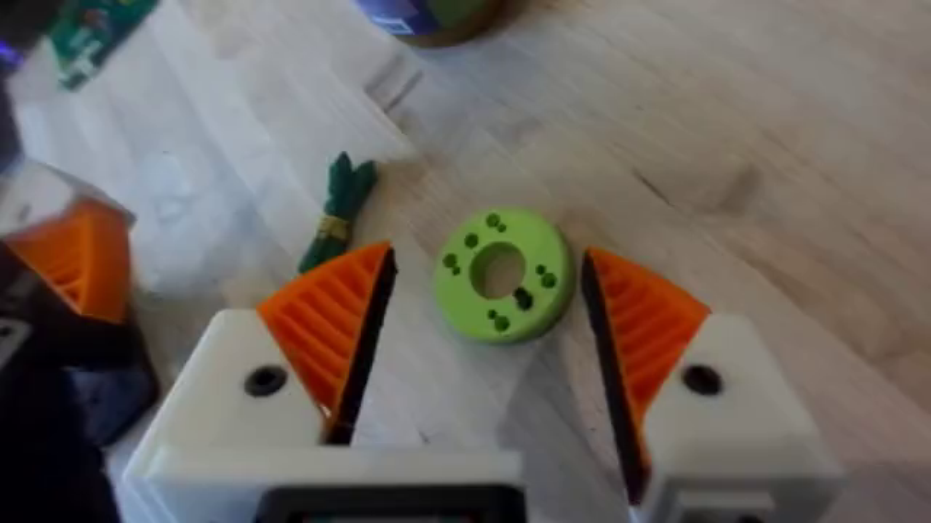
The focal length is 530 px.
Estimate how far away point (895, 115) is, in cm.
29.2
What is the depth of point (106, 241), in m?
0.237
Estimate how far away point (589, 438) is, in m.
0.304
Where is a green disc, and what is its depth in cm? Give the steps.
Location: (499, 320)
Edges: (504, 209), (504, 342)
Apparent size = 342 - 209 = 133 px
Real size ≈ 8.6 cm
Distance = focal length · real size / apparent size = 530 · 8.6 / 133 = 34.3 cm
